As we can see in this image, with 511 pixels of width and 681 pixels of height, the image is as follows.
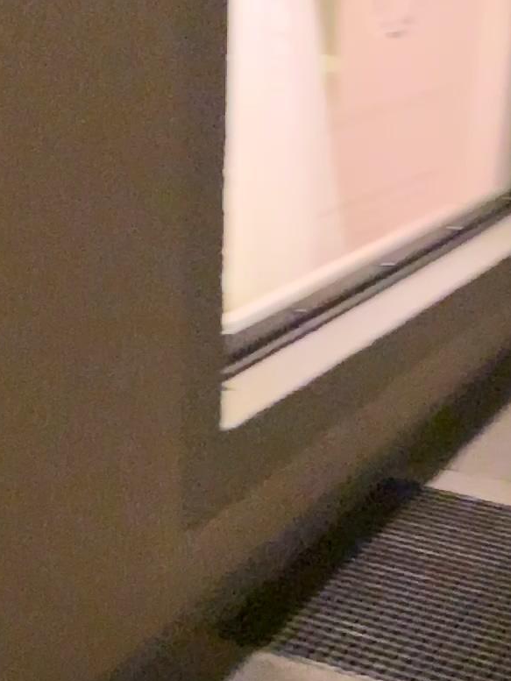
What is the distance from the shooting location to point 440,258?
163 inches

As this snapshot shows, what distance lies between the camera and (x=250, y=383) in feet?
9.83

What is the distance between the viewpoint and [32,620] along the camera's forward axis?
2.24 meters

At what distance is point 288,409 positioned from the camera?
3.12 meters

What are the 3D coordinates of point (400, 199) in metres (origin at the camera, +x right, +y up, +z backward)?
(0.44, 0.42, -4.24)

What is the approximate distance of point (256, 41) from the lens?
4597mm

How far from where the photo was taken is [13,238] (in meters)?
2.04

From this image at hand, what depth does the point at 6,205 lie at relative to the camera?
2.01 m

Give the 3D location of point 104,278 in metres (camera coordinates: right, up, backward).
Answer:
(-0.25, 0.10, -2.30)

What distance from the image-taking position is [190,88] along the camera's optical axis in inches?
97.0

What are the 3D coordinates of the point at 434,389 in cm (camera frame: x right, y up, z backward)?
(50, -14, -392)

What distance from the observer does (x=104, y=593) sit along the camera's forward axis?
2.46m
